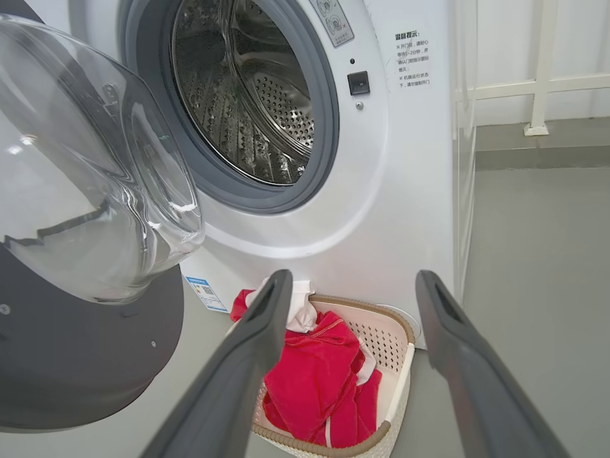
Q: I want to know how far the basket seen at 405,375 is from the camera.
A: approximately 36.9 cm
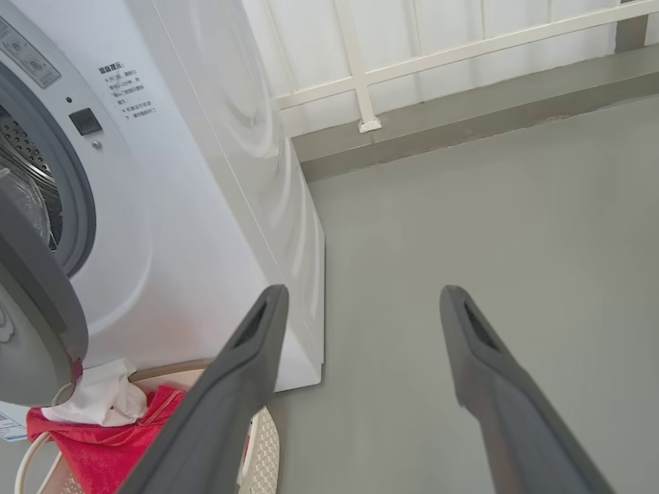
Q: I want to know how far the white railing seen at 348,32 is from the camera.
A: approximately 117.6 cm
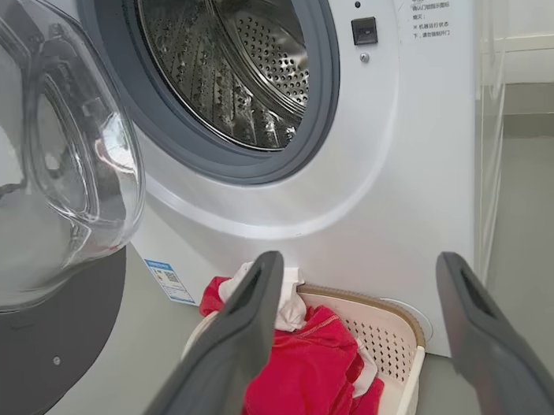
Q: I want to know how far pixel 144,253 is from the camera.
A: approximately 76.7 cm
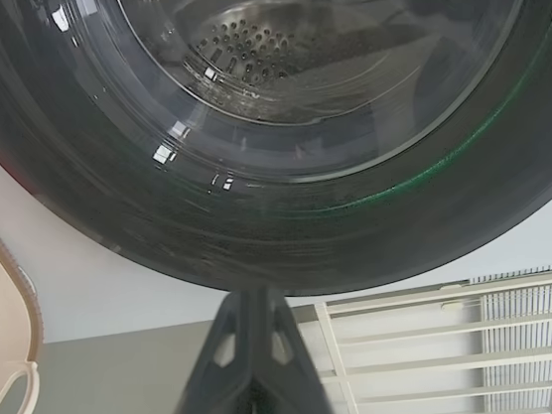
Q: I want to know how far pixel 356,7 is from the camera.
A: approximately 38.5 cm
